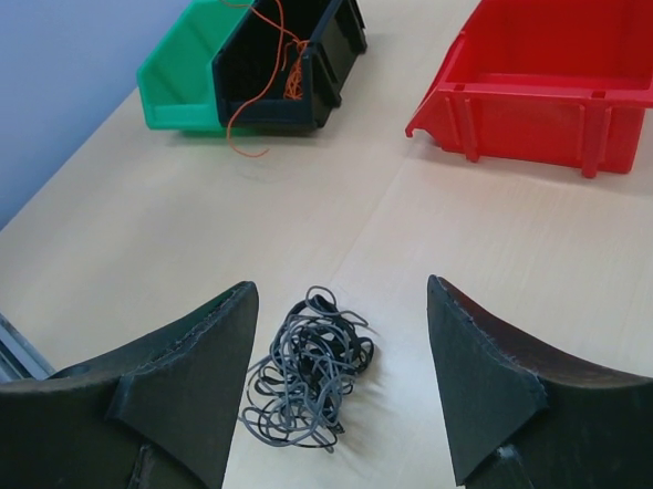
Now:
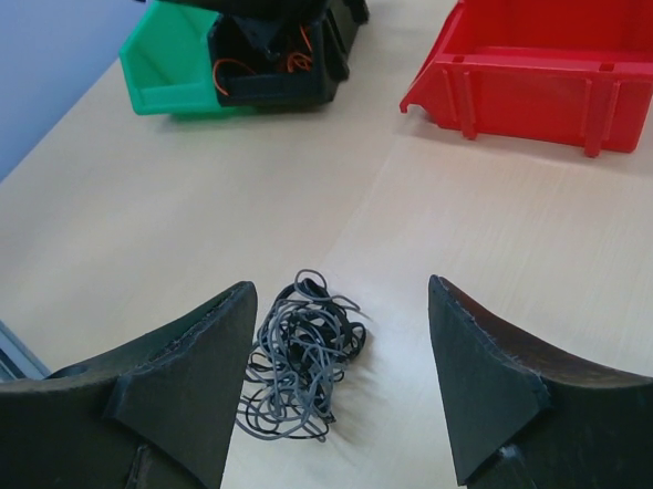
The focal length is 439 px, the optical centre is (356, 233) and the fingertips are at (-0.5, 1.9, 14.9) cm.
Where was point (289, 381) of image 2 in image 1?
[299, 392]
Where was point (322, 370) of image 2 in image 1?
[331, 381]
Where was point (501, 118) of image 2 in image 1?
[502, 142]
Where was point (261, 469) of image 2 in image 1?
[272, 479]
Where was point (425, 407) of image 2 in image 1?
[432, 419]
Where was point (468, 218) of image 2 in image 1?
[472, 236]
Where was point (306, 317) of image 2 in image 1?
[316, 332]
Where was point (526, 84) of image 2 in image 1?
[524, 110]
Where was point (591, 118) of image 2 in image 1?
[586, 142]
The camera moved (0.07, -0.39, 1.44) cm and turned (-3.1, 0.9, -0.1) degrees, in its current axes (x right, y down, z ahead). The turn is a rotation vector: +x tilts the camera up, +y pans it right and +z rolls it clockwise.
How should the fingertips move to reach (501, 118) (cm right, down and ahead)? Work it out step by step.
Same point in image 1: (502, 142)
Lens distortion: small
Corrected for the turn = (502, 142) rotated by (3.1, -0.9, 0.1) degrees = (496, 118)
Disparity in x = 496 − 501 = -5 px, too small to triangulate
Depth by eye ≈ 32.1 cm
Right of the camera = (x − centre x) × depth ÷ focal length = (501 − 356) × 32.1 ÷ 439 = 10.6 cm
Down from the camera = (y − centre y) × depth ÷ focal length = (118 − 233) × 32.1 ÷ 439 = -8.4 cm
Offset = (right, down, depth) − fingertips = (10.6, -8.4, 32.1) − (-0.5, 1.9, 14.9) = (11.1, -10.3, 17.2) cm
If I closed now, would that point be between the fingertips? no
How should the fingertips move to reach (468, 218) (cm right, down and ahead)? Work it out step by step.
Same point in image 1: (472, 236)
Lens distortion: small
Corrected for the turn = (472, 236) rotated by (3.1, -0.9, 0.1) degrees = (465, 212)
Disparity in y = 212 − 218 = -6 px, too small to triangulate
Depth by eye ≈ 31.6 cm
Right of the camera = (x − centre x) × depth ÷ focal length = (468 − 356) × 31.6 ÷ 439 = 8.1 cm
Down from the camera = (y − centre y) × depth ÷ focal length = (218 − 233) × 31.6 ÷ 439 = -1.1 cm
Offset = (right, down, depth) − fingertips = (8.1, -1.1, 31.6) − (-0.5, 1.9, 14.9) = (8.6, -3.0, 16.7) cm
If I closed now, would that point be between the fingertips? no
